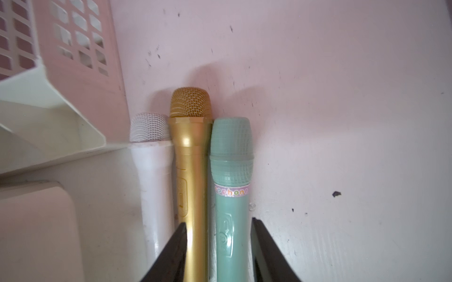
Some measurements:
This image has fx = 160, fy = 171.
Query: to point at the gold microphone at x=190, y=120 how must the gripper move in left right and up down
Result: 2.8 centimetres left; 3.8 centimetres up
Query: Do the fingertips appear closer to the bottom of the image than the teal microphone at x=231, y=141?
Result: yes
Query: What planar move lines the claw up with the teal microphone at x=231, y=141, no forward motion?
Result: 1.0 centimetres right; 2.5 centimetres up
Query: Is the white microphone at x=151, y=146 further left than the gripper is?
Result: yes
